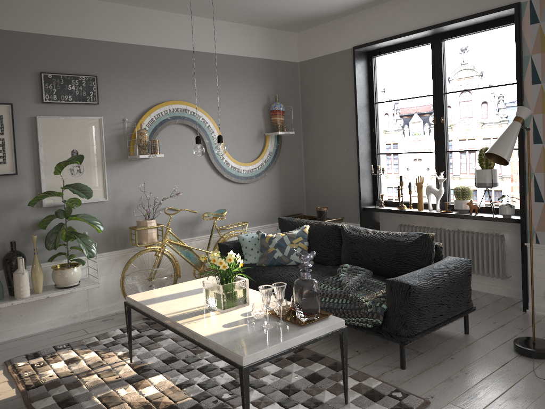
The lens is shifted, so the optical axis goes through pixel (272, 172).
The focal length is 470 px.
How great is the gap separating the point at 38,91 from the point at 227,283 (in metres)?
2.55

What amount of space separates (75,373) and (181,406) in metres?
0.97

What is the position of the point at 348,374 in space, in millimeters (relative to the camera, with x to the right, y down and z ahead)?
(490, 1304, 3044)

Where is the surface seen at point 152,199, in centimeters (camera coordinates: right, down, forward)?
(-123, 28, 483)

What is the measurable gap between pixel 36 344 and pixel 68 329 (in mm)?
330

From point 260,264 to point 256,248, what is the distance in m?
0.19

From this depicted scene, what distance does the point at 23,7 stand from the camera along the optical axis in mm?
4077

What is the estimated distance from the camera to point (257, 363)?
7.47 ft

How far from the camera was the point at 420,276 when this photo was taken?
321 centimetres

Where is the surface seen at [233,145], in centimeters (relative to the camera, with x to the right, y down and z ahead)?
(-45, -32, 546)

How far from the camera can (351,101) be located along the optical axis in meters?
5.46

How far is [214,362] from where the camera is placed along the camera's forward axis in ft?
10.9

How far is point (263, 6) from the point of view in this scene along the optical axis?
4.90m

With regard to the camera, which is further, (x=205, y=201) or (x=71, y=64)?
(x=205, y=201)

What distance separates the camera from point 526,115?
10.4 ft

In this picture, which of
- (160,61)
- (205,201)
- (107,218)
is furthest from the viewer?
(205,201)

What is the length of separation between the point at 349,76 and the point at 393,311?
3.09 metres

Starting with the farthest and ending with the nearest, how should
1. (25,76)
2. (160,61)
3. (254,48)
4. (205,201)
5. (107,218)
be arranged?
(254,48), (205,201), (160,61), (107,218), (25,76)

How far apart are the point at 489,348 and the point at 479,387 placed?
0.61 metres

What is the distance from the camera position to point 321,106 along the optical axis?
5830 millimetres

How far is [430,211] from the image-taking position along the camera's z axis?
190 inches

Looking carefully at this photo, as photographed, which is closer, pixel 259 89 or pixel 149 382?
pixel 149 382

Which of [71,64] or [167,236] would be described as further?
[167,236]
